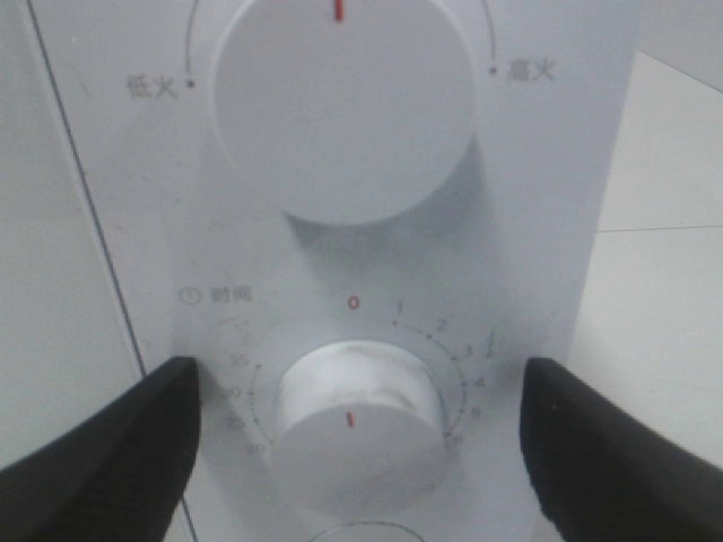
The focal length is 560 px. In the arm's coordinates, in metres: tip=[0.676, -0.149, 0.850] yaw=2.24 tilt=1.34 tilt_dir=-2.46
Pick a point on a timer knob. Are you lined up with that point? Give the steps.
Timer knob: at (360, 420)
Spot straight below the gripper: (361, 395)
Gap right in the image ≈ -0.001 m
Gap up in the image ≈ -0.009 m
Image right, in the arm's axes = (cos(yaw), sin(yaw)) = (cos(2.24), sin(2.24)) = (-0.620, 0.784)
Image up, in the arm's axes = (-sin(yaw), cos(yaw)) = (-0.784, -0.620)
Move = gap right × image right + gap up × image up = -0.001 × (-0.620, 0.784) + (-0.009) × (-0.784, -0.620) = (0.008, 0.005) m
New position = tip + move = (0.676, -0.149) + (0.008, 0.005) = (0.684, -0.144) m
Distance to move = √(0.008² + 0.005²) = 0.009 m
Lined up (within 0.02 m)? 0.009 < 0.02, so yes
